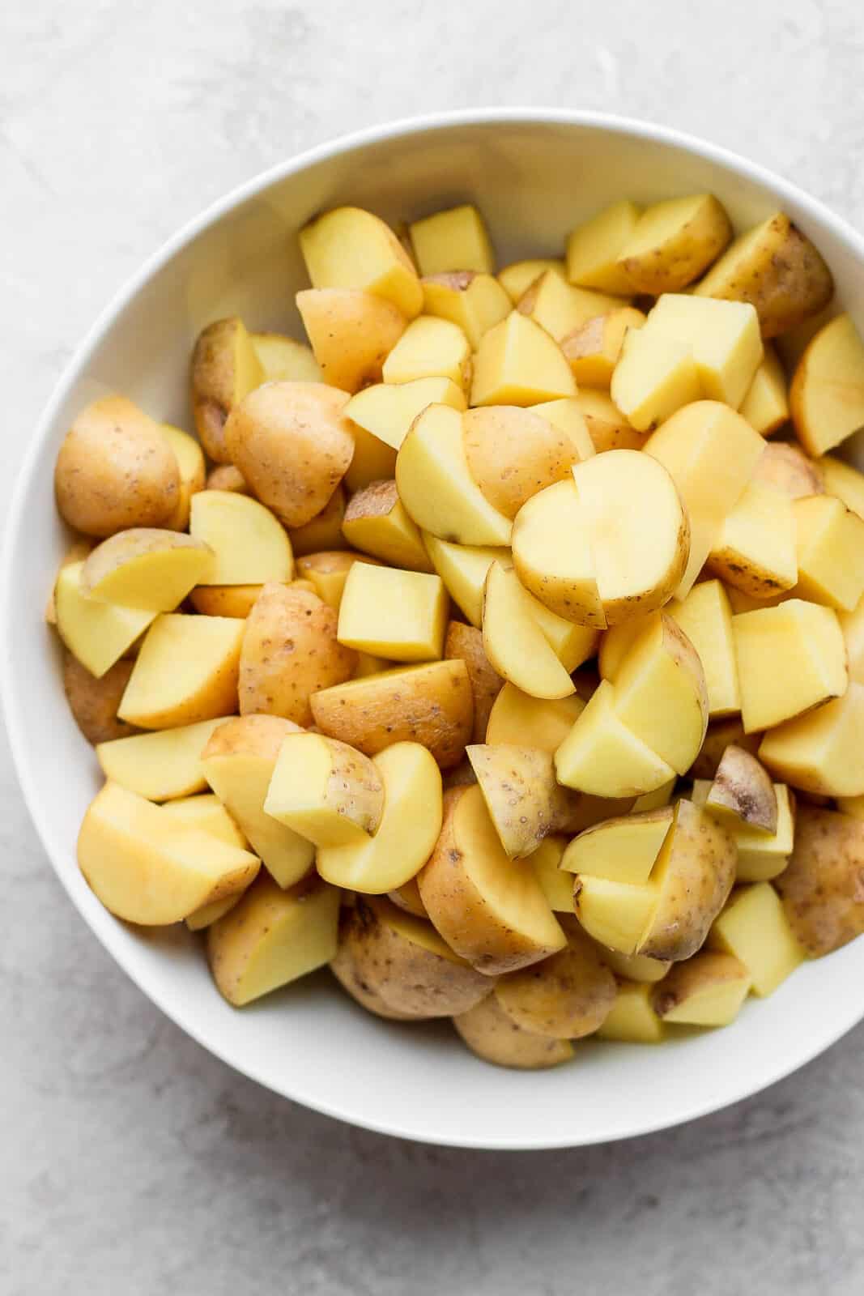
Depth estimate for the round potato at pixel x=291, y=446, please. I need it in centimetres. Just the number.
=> 43.7
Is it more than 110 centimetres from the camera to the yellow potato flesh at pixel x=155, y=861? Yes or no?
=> No.
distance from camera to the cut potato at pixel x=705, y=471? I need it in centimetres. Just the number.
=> 42.2
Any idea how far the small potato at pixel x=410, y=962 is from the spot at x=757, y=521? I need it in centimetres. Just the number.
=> 13.8
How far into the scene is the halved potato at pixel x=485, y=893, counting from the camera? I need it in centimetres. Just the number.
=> 41.8
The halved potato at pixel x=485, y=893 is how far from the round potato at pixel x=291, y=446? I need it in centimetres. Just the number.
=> 11.9
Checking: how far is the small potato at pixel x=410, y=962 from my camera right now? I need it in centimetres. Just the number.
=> 43.7
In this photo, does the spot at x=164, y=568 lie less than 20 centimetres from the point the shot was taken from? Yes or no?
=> No.
